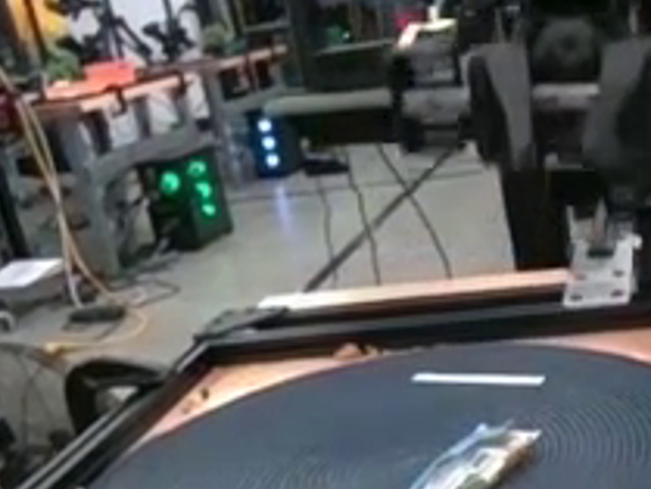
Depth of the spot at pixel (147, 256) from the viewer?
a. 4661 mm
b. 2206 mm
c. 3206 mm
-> a
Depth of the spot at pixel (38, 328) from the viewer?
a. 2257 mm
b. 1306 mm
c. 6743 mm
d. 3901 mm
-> d
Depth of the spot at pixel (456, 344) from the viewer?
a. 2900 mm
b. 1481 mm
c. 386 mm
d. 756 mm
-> d
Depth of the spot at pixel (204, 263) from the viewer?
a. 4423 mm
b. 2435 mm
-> a
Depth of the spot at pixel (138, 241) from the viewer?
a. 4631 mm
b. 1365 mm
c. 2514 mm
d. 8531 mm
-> a
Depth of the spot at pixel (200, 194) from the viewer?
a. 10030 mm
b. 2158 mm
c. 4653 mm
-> c
